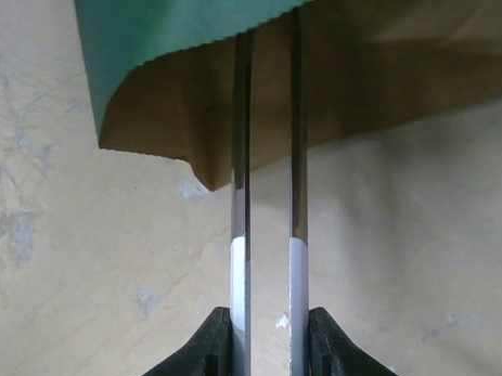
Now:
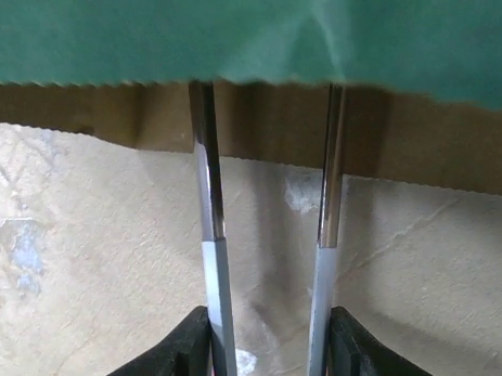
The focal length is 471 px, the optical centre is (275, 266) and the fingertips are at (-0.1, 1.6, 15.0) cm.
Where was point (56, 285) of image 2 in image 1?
[39, 254]
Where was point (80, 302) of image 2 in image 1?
[54, 266]
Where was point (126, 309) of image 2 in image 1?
[82, 268]
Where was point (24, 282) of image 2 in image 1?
[19, 253]
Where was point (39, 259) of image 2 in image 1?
[30, 237]
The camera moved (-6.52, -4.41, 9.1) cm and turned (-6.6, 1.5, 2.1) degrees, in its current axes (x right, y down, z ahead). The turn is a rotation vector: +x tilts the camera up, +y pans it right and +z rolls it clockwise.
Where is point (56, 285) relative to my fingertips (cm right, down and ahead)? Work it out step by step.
In image 1: (39, 254)
Lens distortion: small
Without the rotation = (39, 254) rotated by (6.6, -1.5, -2.1) degrees = (20, 208)
Parallax in y = 208 - 285 = -77 px
Pixels from centre = 208 - 266 = -58 px
Depth = (focal length * move down - pixels from centre * move ahead) / parallax = (471 * (-4.41) - (-58) * 9.1) / (-77) = (-2077.11 - (-527.8)) / (-77) = -1549.31 / (-77) = 20.1 cm
Right of the camera = (x - centre x) * depth / focal length = (56 - 275) * 20.1 / 471 = -9.3 cm
Down from the camera = (y - centre y) * depth / focal length = (285 - 266) * 20.1 / 471 = 0.8 cm
From the fingertips = (right, down, depth) - fingertips = (-9.3, 0.8, 20.1) - (-0.1, 1.6, 15.0) = (-9.2, -0.8, 5.1) cm
Is that point where the fingertips would close? no
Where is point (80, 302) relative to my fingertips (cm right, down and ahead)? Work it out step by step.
In image 1: (54, 266)
Lens distortion: small
Without the rotation = (54, 266) rotated by (6.6, -1.5, -2.1) degrees = (37, 220)
Parallax in y = 220 - 302 = -82 px
Pixels from centre = 220 - 266 = -46 px
Depth = (focal length * move down - pixels from centre * move ahead) / parallax = (471 * (-4.41) - (-46) * 9.1) / (-82) = (-2077.11 - (-418.6)) / (-82) = -1658.51 / (-82) = 20.2 cm
Right of the camera = (x - centre x) * depth / focal length = (80 - 275) * 20.2 / 471 = -8.4 cm
Down from the camera = (y - centre y) * depth / focal length = (302 - 266) * 20.2 / 471 = 1.5 cm
From the fingertips = (right, down, depth) - fingertips = (-8.4, 1.5, 20.2) - (-0.1, 1.6, 15.0) = (-8.3, -0.1, 5.2) cm
Is that point where the fingertips would close? no
